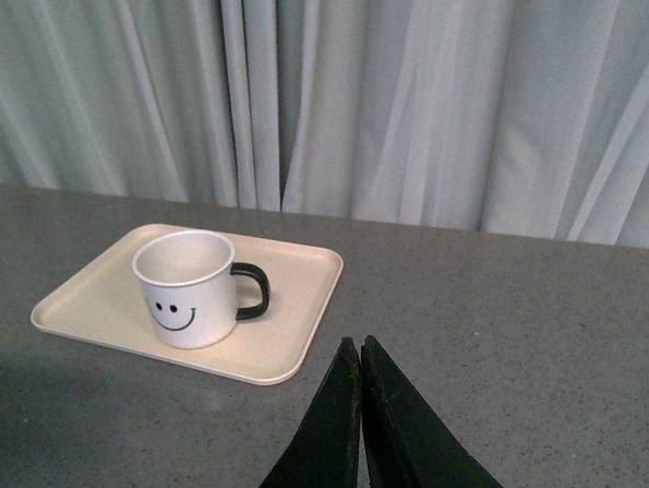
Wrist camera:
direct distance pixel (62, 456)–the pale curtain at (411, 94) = 497 mm
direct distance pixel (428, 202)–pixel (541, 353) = 265 mm
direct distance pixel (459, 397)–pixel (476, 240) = 279 mm
